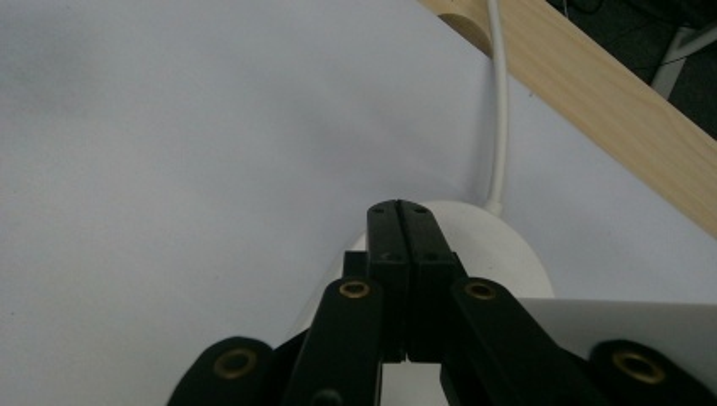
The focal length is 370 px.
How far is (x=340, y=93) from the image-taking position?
0.621 feet

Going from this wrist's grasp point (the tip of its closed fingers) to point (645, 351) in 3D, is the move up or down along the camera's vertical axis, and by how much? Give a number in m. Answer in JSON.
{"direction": "down", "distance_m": 0.017}

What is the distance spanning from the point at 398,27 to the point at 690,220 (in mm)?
213

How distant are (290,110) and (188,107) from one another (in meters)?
0.05

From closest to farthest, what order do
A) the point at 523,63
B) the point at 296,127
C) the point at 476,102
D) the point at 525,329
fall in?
the point at 525,329, the point at 296,127, the point at 476,102, the point at 523,63

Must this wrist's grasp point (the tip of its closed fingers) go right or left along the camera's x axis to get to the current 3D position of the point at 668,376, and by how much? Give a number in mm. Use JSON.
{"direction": "right", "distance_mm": 36}

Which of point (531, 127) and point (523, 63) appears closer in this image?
point (531, 127)

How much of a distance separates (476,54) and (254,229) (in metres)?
0.16

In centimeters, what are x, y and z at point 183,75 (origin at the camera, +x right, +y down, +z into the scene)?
(-8.2, -6.0, 17.3)

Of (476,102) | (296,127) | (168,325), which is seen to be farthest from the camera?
(476,102)

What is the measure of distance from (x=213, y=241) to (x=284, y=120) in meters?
0.07

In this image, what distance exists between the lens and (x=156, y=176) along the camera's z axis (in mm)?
161

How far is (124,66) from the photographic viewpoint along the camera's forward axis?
0.17 meters

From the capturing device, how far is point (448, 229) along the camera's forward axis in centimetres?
15.8

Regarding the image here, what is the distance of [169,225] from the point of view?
15.8 cm

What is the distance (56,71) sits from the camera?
0.16m

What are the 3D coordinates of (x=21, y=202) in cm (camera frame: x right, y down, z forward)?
(-13.6, 0.0, 14.7)

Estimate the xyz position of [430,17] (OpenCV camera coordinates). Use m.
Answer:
(0.042, -0.108, 0.213)

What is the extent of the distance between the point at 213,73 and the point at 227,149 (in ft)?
0.13

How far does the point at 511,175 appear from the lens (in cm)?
20.2

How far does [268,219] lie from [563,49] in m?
0.22

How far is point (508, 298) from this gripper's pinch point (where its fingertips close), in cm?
4.8

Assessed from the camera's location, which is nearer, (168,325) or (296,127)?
(168,325)

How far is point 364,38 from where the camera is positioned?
20.0 centimetres

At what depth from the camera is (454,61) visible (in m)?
0.21

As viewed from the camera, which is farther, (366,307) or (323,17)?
(323,17)

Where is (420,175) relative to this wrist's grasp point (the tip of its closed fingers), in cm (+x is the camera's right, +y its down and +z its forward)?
(2.3, -2.1, 7.7)
